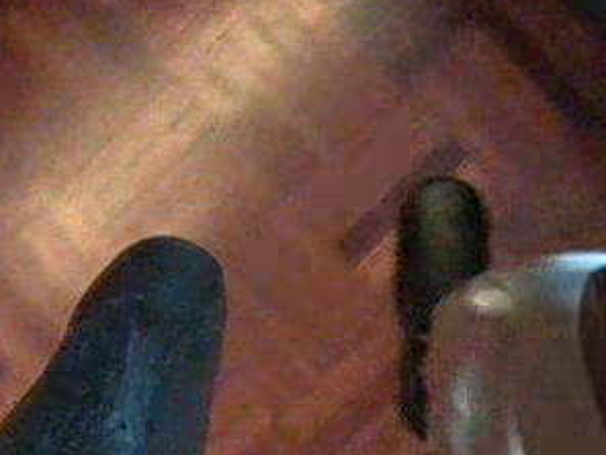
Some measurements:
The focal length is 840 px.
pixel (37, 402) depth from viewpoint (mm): 68
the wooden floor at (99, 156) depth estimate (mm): 645
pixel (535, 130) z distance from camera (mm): 632
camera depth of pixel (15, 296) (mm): 650
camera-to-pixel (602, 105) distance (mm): 631
